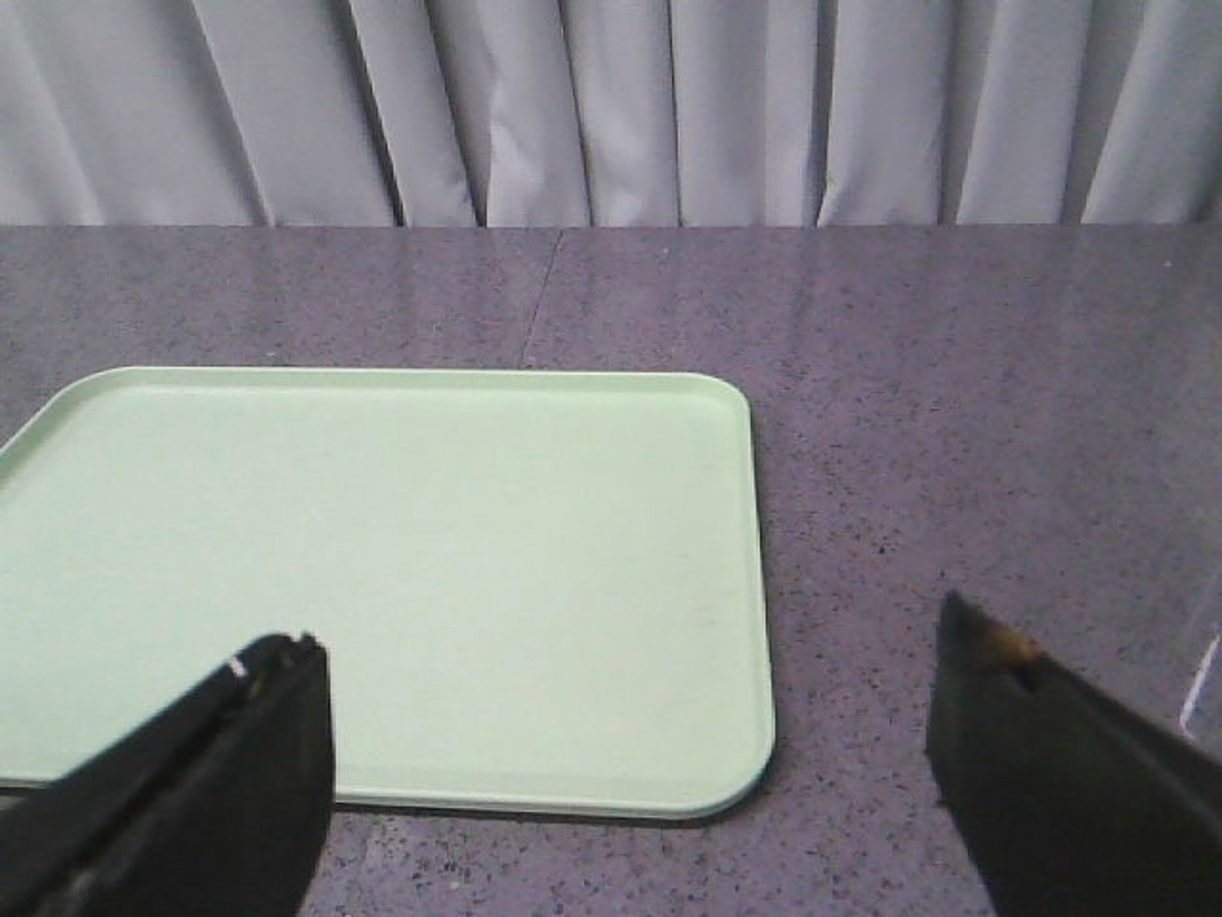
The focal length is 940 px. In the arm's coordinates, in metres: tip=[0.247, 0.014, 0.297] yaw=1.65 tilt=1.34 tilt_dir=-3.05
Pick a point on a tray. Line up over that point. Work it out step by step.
Tray: pixel (516, 554)
Spot straight below the gripper: below the image
Gap right in the image ≈ -0.056 m
Gap up in the image ≈ 0.236 m
Image right, in the arm's axes = (cos(yaw), sin(yaw)) = (cos(1.65), sin(1.65)) = (-0.079, 0.997)
Image up, in the arm's axes = (-sin(yaw), cos(yaw)) = (-0.997, -0.079)
Move = gap right × image right + gap up × image up = -0.056 × (-0.079, 0.997) + 0.236 × (-0.997, -0.079) = (-0.231, -0.074) m
Goal = tip + move = (0.247, 0.014) + (-0.231, -0.074) = (0.016, -0.060) m
Distance to move = √((-0.231)² + (-0.074)²) = 0.243 m
Lined up already (within 0.02 m)? 0.243 ≥ 0.02, so no
